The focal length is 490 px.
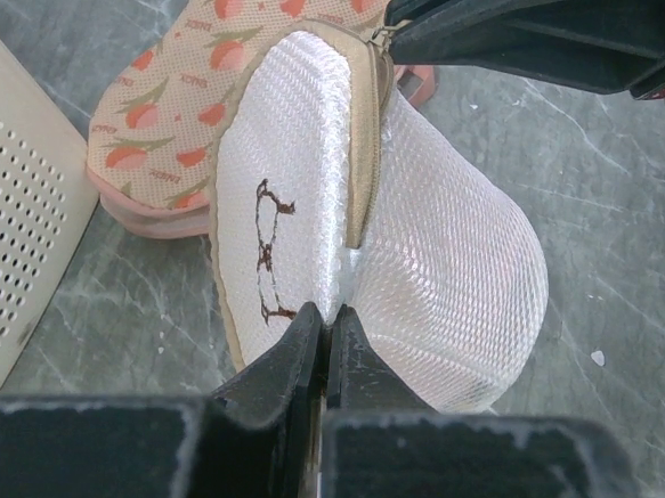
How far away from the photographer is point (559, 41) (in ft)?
0.50

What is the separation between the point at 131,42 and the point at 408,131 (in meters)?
0.36

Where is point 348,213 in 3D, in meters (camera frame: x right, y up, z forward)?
(0.005, 0.010, 0.140)

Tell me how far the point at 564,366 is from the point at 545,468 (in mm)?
340

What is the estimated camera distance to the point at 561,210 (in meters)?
0.37

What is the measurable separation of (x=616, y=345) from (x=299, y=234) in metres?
0.28

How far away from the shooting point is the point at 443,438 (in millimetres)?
32

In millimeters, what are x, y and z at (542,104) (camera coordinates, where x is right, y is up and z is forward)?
(175, 120, 402)

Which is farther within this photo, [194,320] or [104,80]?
[104,80]

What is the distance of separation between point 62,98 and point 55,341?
0.21 m

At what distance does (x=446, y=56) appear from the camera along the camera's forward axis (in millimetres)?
154

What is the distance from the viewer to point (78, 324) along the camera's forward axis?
1.178 ft

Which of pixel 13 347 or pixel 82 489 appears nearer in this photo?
pixel 82 489

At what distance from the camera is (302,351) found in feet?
0.34

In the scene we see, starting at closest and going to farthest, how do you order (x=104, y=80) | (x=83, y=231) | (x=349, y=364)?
1. (x=349, y=364)
2. (x=83, y=231)
3. (x=104, y=80)

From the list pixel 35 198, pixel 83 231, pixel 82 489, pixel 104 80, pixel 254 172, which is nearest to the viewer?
pixel 82 489

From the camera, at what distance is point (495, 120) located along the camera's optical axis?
39.9 centimetres

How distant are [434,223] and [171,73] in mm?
294

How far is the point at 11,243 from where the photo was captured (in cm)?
30.8

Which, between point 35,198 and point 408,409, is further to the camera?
point 35,198

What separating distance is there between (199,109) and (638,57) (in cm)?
31.9

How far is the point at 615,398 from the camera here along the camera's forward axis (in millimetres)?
321

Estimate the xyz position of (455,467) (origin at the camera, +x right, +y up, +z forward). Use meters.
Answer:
(0.008, -0.014, 0.031)
